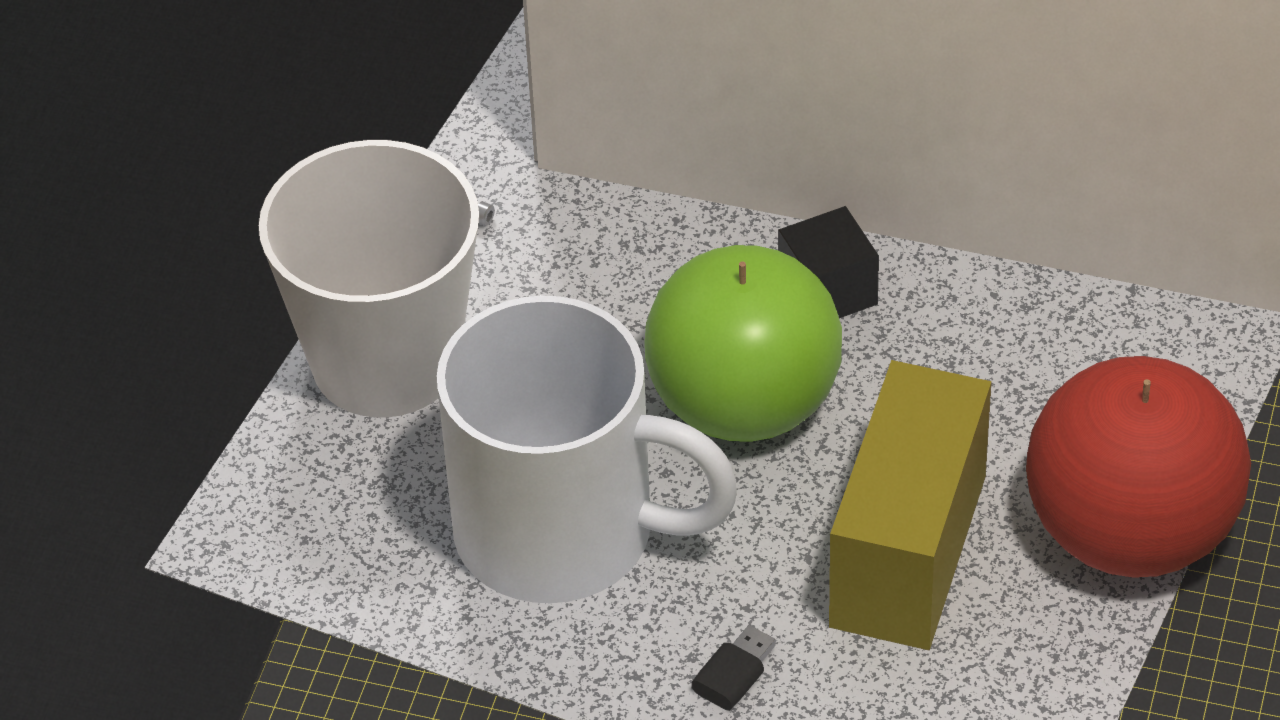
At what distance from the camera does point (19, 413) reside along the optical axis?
8.231 feet

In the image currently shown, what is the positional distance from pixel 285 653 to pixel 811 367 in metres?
0.22

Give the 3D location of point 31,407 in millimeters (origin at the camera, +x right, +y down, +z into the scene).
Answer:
(-393, 31, 2512)

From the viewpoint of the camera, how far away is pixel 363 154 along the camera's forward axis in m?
1.50

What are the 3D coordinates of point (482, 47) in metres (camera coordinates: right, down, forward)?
(-0.110, -0.218, 2.715)

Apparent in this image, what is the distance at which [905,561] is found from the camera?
1395 millimetres

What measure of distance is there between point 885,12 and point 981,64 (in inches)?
1.66

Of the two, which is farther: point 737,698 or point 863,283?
point 863,283

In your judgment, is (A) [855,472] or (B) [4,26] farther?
(B) [4,26]

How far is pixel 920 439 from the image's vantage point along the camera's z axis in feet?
4.67

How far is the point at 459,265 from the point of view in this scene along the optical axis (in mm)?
1456

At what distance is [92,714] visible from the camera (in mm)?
2351

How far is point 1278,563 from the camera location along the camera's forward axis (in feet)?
4.77

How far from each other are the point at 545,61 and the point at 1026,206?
19.9 centimetres

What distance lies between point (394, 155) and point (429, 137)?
1.17 meters

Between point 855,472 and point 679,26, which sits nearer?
point 855,472

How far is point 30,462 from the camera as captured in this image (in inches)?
97.71
